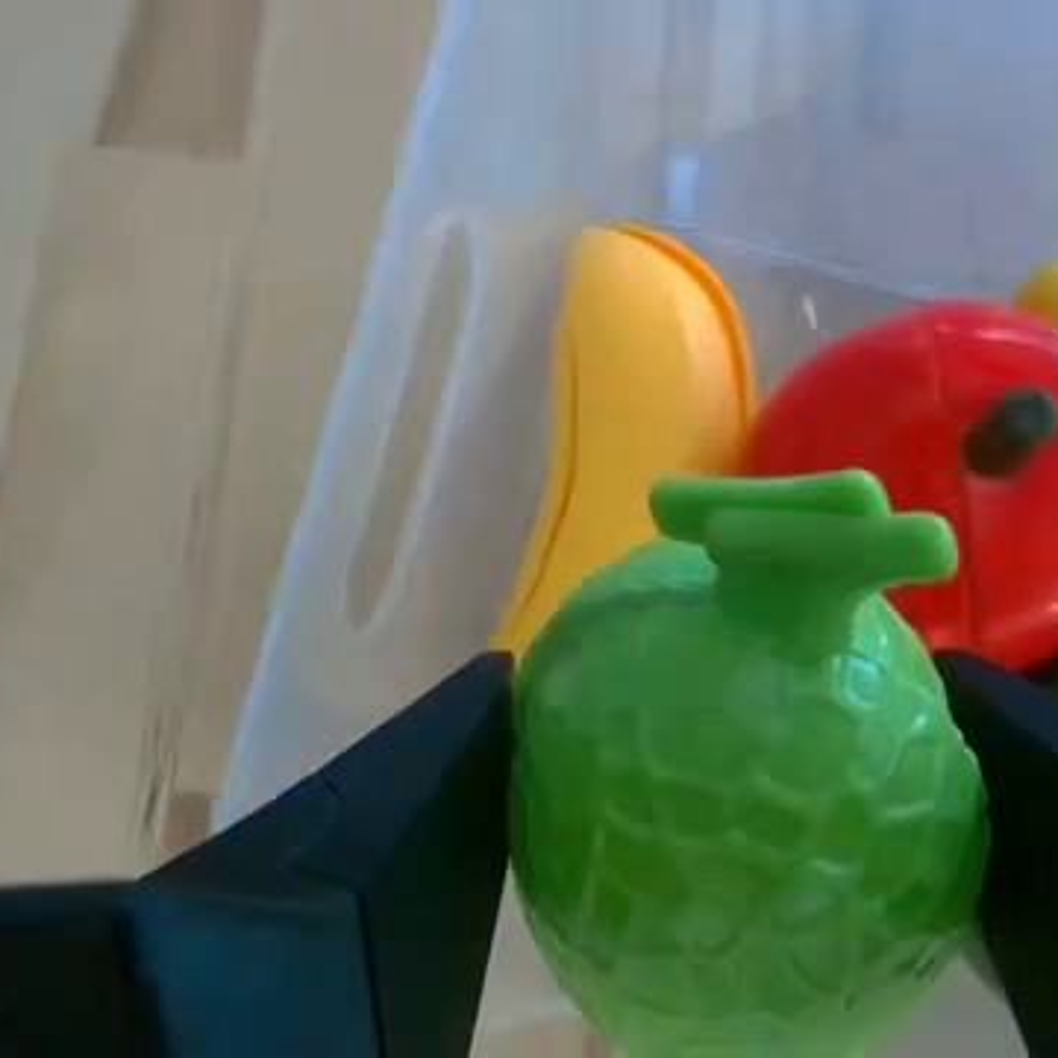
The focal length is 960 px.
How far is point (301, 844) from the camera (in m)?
0.064
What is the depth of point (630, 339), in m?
0.158
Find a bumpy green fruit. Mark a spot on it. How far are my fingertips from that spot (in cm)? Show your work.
Where the fingertips would meet: at (732, 696), depth ~ 10.9 cm
Bumpy green fruit: at (750, 821), depth ~ 7.6 cm
Forward = object depth - fingertip depth = 7.6 - 10.9 = -3.3 cm
Right of the fingertips ~ -0.2 cm
Down from the fingertips ~ 0.4 cm
Straight-line distance = sqrt(forward**2 + right**2 + down**2) = sqrt((-3.3)**2 + (-0.2)**2 + 0.4**2) = 3.3 cm
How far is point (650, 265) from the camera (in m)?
0.162
